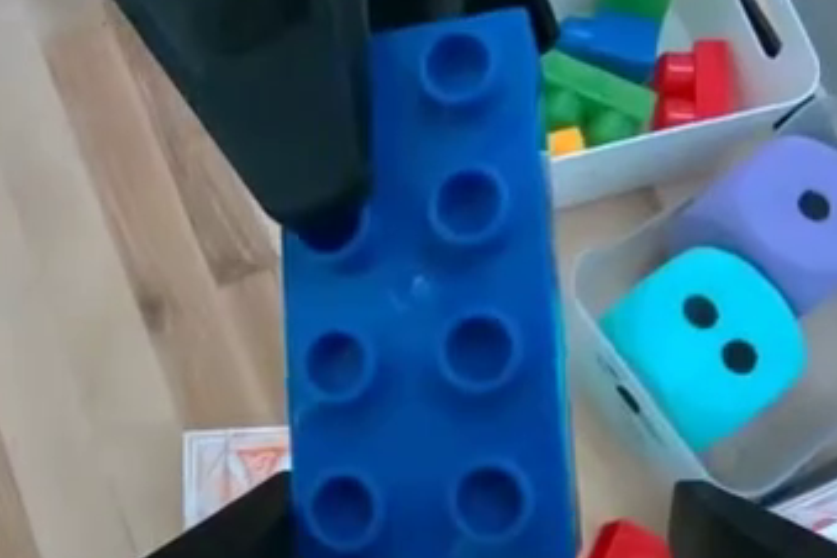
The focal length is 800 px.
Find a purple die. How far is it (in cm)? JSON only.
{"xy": [788, 208], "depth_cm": 39.1}
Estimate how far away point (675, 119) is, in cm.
46.7
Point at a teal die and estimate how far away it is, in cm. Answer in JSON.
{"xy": [702, 344], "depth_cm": 37.0}
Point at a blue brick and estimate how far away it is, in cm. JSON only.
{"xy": [430, 295], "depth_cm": 9.0}
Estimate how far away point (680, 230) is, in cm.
42.5
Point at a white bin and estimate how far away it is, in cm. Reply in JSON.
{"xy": [640, 48], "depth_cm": 46.7}
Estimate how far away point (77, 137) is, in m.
0.463
